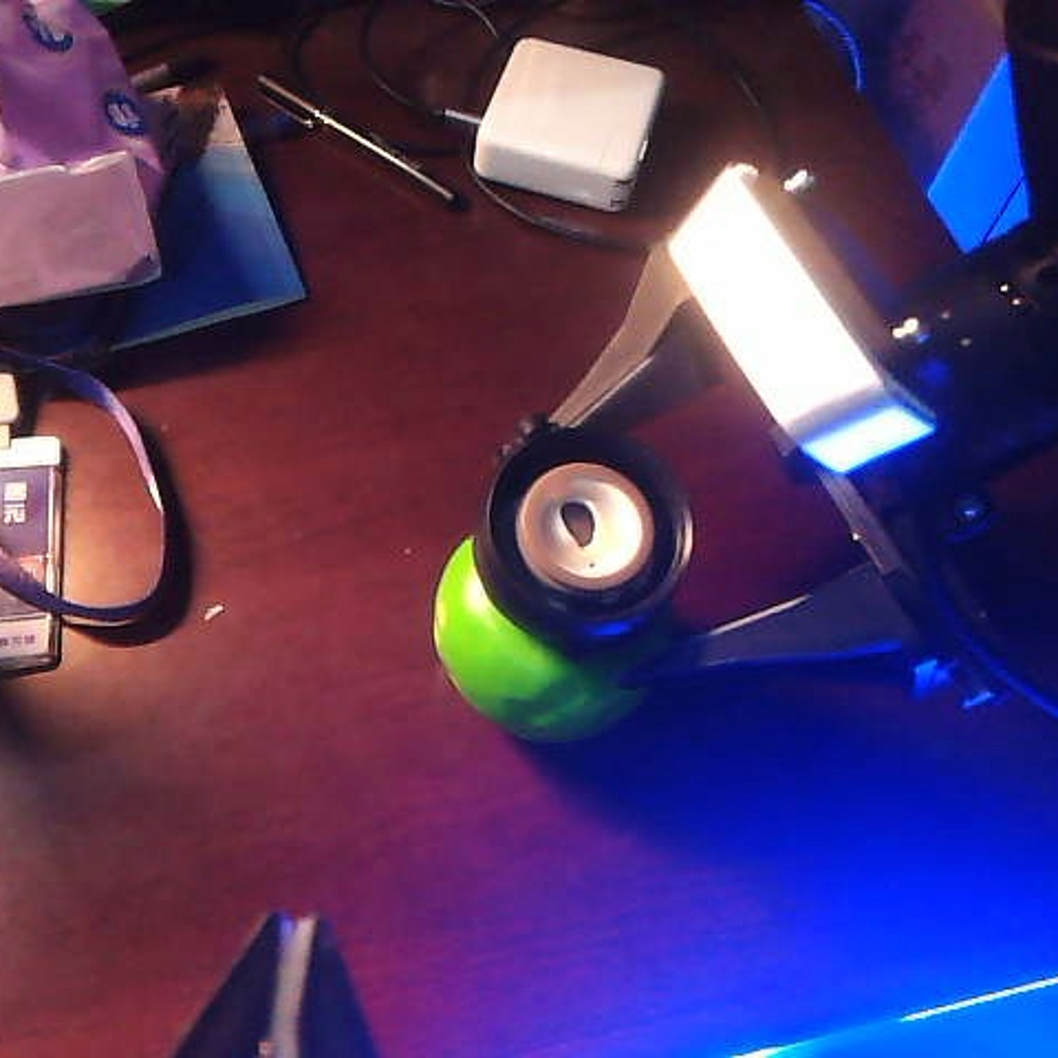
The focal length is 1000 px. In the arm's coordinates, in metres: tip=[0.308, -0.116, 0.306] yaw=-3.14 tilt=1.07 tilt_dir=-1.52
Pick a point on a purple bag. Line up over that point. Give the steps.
Purple bag: at (9, 144)
Going straight down, the gripper lands: below the picture
Gap right in the picture ≈ -0.157 m
Gap up in the picture ≈ 0.317 m
Picture right, in the arm's axes = (cos(yaw), sin(yaw)) = (cos(-3.14), sin(-3.14)) = (-1.000, -0.002)
Picture up, in the arm's axes = (-sin(yaw), cos(yaw)) = (0.002, -1.000)
Move = gap right × picture right + gap up × picture up = -0.157 × (-1.000, -0.002) + 0.317 × (0.002, -1.000) = (0.158, -0.317) m
Target = tip + move = (0.308, -0.116) + (0.158, -0.317) = (0.466, -0.433) m
Distance to move = √(0.158² + (-0.317)²) = 0.354 m
Already lined up (within 0.02 m)? 0.354 ≥ 0.02, so no
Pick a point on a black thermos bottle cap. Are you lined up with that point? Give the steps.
Black thermos bottle cap: at (589, 530)
Going straight down, the gripper lands: below the picture
Gap right in the picture ≈ 0.053 m
Gap up in the picture ≈ 0.143 m
Picture right, in the arm's axes = (cos(yaw), sin(yaw)) = (cos(-3.14), sin(-3.14)) = (-1.000, -0.002)
Picture up, in the arm's axes = (-sin(yaw), cos(yaw)) = (0.002, -1.000)
Move = gap right × picture right + gap up × picture up = 0.053 × (-1.000, -0.002) + 0.143 × (0.002, -1.000) = (-0.053, -0.143) m
Target = tip + move = (0.308, -0.116) + (-0.053, -0.143) = (0.255, -0.259) m
Distance to move = √((-0.053)² + (-0.143)²) = 0.153 m
Lined up (within 0.02 m)? 0.153 ≥ 0.02, so no
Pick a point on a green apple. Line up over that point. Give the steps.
Green apple: at (516, 660)
Going straight down, the gripper lands: below the picture
Gap right in the picture ≈ 0.032 m
Gap up in the picture ≈ 0.116 m
Picture right, in the arm's axes = (cos(yaw), sin(yaw)) = (cos(-3.14), sin(-3.14)) = (-1.000, -0.002)
Picture up, in the arm's axes = (-sin(yaw), cos(yaw)) = (0.002, -1.000)
Move = gap right × picture right + gap up × picture up = 0.032 × (-1.000, -0.002) + 0.116 × (0.002, -1.000) = (-0.032, -0.116) m
Target = tip + move = (0.308, -0.116) + (-0.032, -0.116) = (0.276, -0.232) m
Distance to move = √((-0.032)² + (-0.116)²) = 0.120 m
Already lined up (within 0.02 m)? 0.120 ≥ 0.02, so no
